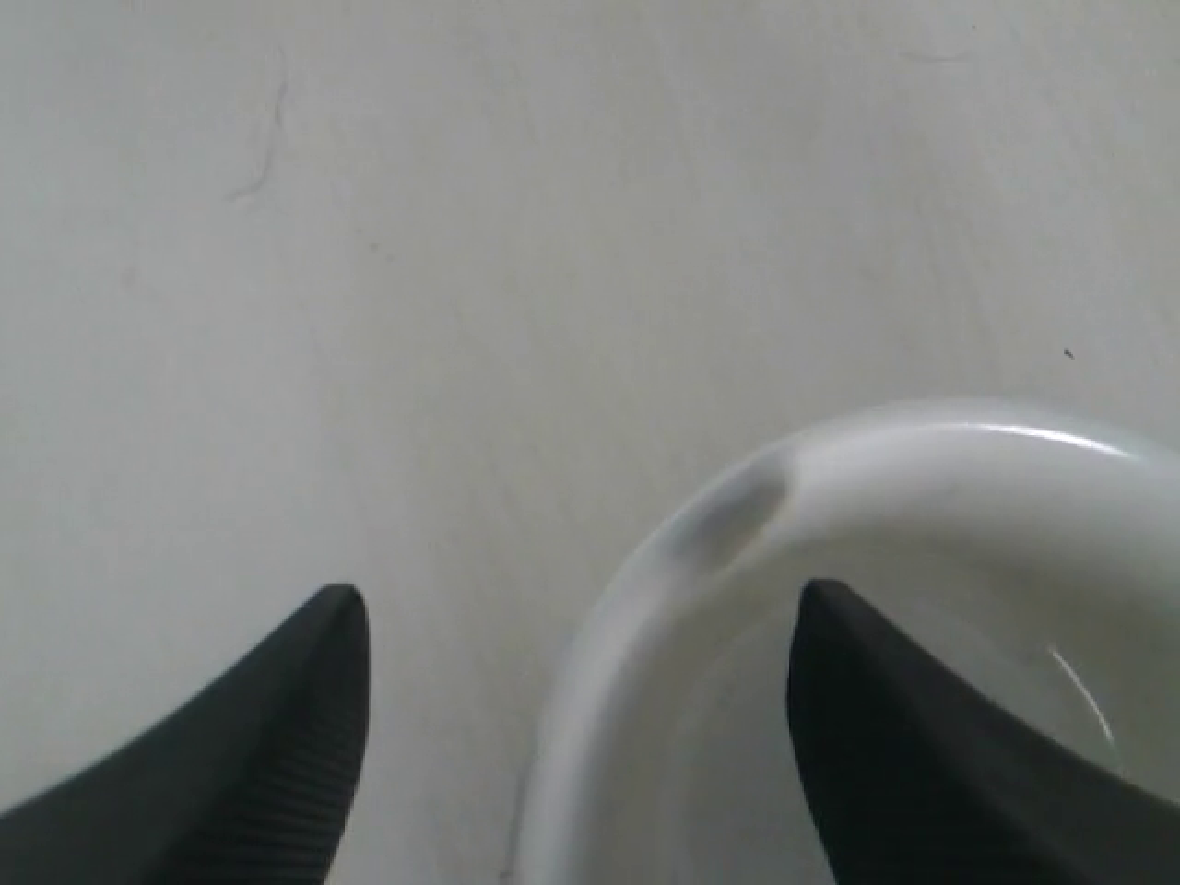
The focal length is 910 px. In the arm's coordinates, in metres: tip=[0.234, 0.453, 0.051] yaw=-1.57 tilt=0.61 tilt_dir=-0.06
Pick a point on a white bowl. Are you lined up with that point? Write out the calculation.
White bowl: at (633, 769)
Going straight down, the gripper lands at: (567, 644)
Error right in the picture ≈ 0.012 m
Error up in the picture ≈ -0.021 m
Picture right, in the arm's axes = (cos(yaw), sin(yaw)) = (cos(-1.57), sin(-1.57)) = (0.001, -1.000)
Picture up, in the arm's axes = (-sin(yaw), cos(yaw)) = (1.000, 0.001)
Move = error right * picture right + error up * picture up = 0.012 * (0.001, -1.000) + (-0.021) * (1.000, 0.001) = (-0.021, -0.012) m
Goal = tip + move = (0.234, 0.453) + (-0.021, -0.012) = (0.213, 0.441) m
Length of the move = sqrt((-0.021)^2 + (-0.012)^2) = 0.024 m
Lined up (within 0.02 m)? 0.024 >= 0.02, so no
